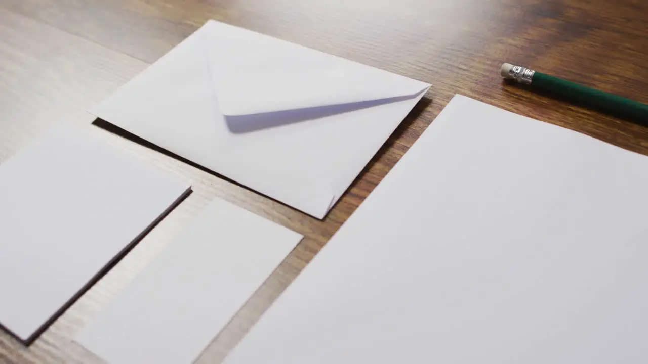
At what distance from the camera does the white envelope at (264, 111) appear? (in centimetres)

It's 39.8 cm away.

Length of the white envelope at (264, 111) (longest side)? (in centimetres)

Around 14.5 cm, longest side.

